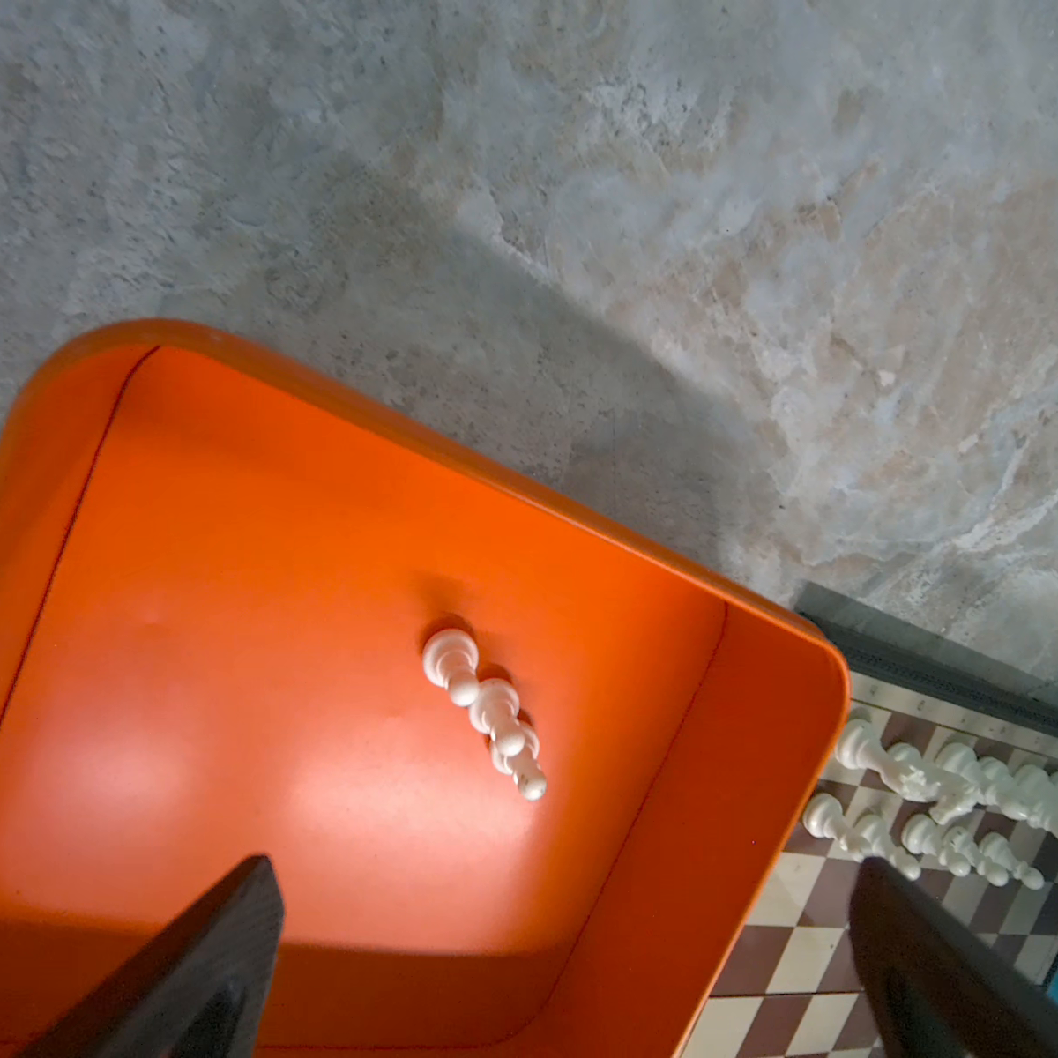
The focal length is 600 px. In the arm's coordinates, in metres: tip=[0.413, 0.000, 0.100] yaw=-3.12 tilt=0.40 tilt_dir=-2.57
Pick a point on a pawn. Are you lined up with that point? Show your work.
Pawn: at (449, 651)
Where the gripper would land: (461, 669)
Error right in the picture ≈ -0.002 m
Error up in the picture ≈ 0.004 m
Picture right, in the arm's axes = (cos(yaw), sin(yaw)) = (cos(-3.12), sin(-3.12)) = (-1.000, -0.022)
Picture up, in the arm's axes = (-sin(yaw), cos(yaw)) = (0.022, -1.000)
Move = error right * picture right + error up * picture up = -0.002 * (-1.000, -0.022) + 0.004 * (0.022, -1.000) = (0.002, -0.004) m
Goal = tip + move = (0.413, 0.000) + (0.002, -0.004) = (0.415, -0.004) m
Distance to move = sqrt(0.002^2 + (-0.004)^2) = 0.004 m
Lined up (within 0.02 m)? 0.004 < 0.02, so yes
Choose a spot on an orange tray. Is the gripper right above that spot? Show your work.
Orange tray: at (173, 707)
Where the gripper would land: (461, 669)
Error right in the picture ≈ -0.070 m
Error up in the picture ≈ -0.001 m
Picture right, in the arm's axes = (cos(yaw), sin(yaw)) = (cos(-3.12), sin(-3.12)) = (-1.000, -0.022)
Picture up, in the arm's axes = (-sin(yaw), cos(yaw)) = (0.022, -1.000)
Move = error right * picture right + error up * picture up = -0.070 * (-1.000, -0.022) + (-0.001) * (0.022, -1.000) = (0.070, 0.003) m
Goal = tip + move = (0.413, 0.000) + (0.070, 0.003) = (0.483, 0.003) m
Distance to move = sqrt(0.070^2 + 0.003^2) = 0.070 m
Lined up (within 0.02 m)? 0.070 >= 0.02, so no
